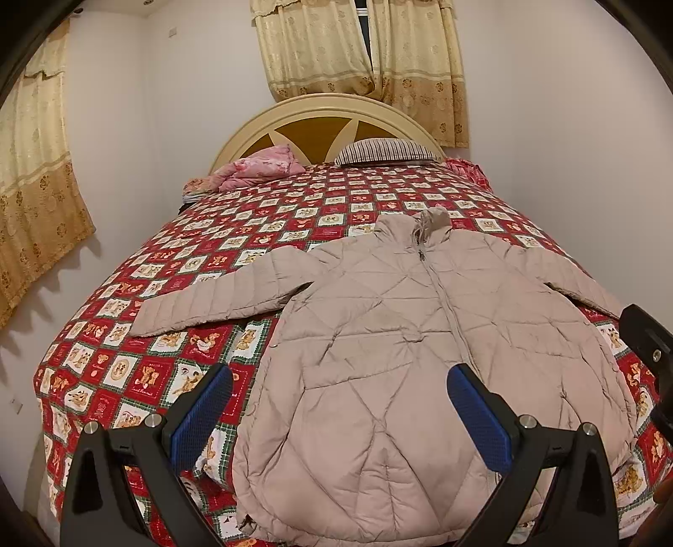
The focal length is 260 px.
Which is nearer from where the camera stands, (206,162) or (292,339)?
(292,339)

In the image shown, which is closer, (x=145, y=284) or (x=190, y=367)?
(x=190, y=367)

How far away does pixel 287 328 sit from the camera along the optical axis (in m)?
0.34

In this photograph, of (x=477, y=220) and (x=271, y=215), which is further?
(x=271, y=215)

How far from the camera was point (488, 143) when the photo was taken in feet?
5.16

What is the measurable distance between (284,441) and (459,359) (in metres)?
0.21

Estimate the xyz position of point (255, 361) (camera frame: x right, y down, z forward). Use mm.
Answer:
(-115, 101, 335)

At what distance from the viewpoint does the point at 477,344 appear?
11.02 inches

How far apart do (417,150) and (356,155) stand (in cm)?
37.4

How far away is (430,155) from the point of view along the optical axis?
134.3cm

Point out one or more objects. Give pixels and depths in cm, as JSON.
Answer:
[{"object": "beige quilted jacket", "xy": [404, 337], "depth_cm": 30.9}, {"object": "bed", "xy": [126, 370], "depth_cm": 32.2}]

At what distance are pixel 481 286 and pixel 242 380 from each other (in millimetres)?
394

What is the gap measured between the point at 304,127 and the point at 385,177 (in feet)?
2.87

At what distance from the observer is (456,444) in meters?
0.18

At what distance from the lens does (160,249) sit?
76.8 cm

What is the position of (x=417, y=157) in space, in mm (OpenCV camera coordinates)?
(475, -786, 1366)

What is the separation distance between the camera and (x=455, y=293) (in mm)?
383

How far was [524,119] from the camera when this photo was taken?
124.6cm
